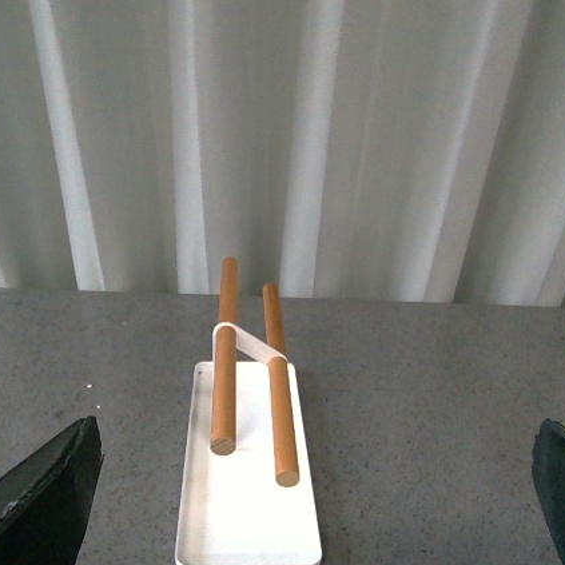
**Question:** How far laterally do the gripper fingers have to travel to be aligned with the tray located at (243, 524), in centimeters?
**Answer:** left: 2.3

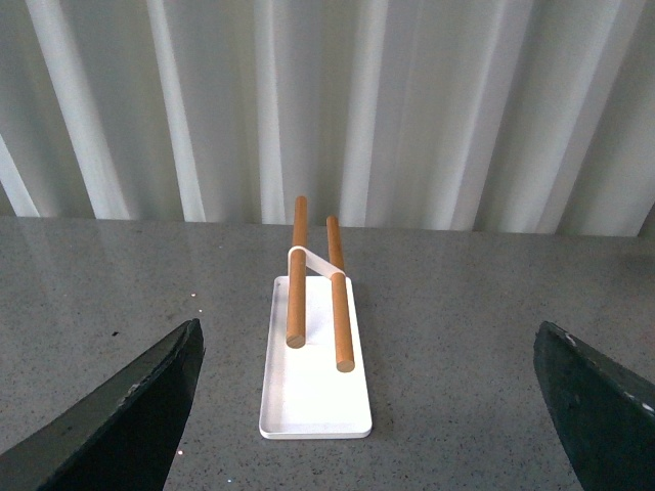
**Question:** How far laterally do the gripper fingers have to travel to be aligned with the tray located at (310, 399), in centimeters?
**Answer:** left: 2.5

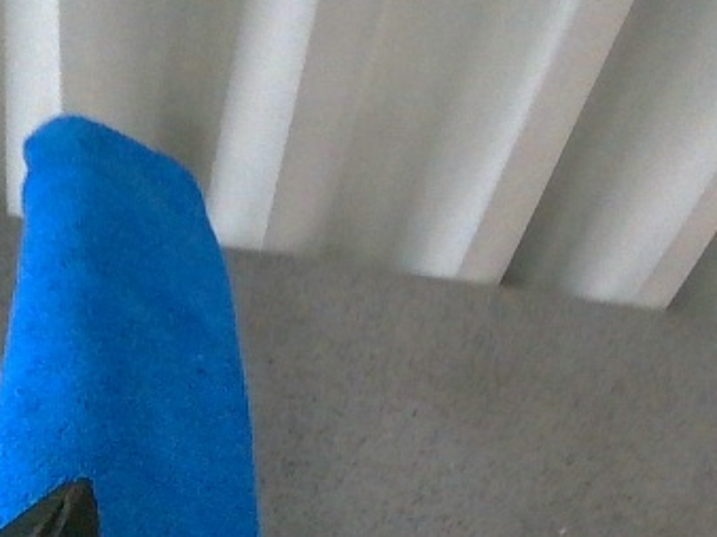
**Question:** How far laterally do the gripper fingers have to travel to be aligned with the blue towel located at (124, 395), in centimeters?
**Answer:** left: 9.1

